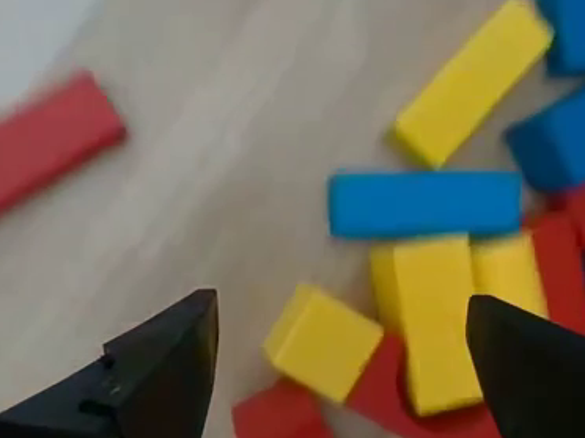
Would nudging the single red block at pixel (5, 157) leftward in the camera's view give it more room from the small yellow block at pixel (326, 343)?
Yes

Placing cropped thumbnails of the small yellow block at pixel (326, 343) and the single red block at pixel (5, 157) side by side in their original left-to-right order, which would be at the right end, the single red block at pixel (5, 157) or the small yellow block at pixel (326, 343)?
The small yellow block

